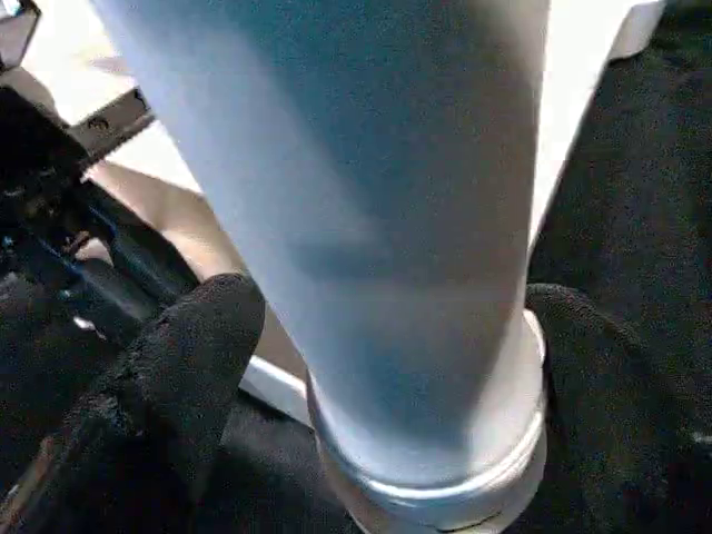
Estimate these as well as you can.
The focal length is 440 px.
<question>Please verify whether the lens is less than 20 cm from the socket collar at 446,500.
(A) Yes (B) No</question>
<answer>A</answer>
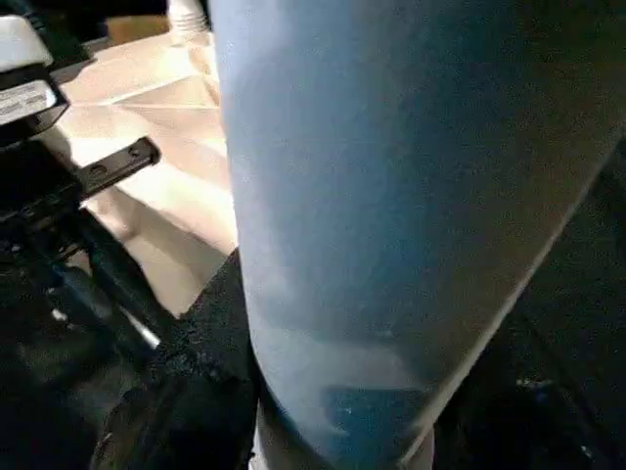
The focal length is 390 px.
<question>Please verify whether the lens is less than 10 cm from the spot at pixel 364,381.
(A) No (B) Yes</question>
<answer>B</answer>
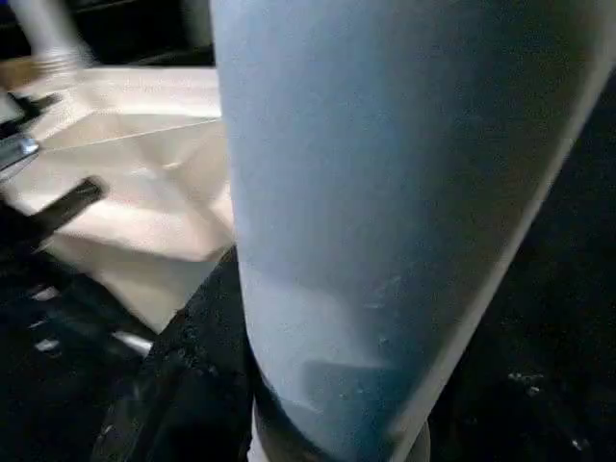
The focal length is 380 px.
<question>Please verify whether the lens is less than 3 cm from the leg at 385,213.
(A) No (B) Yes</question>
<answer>A</answer>
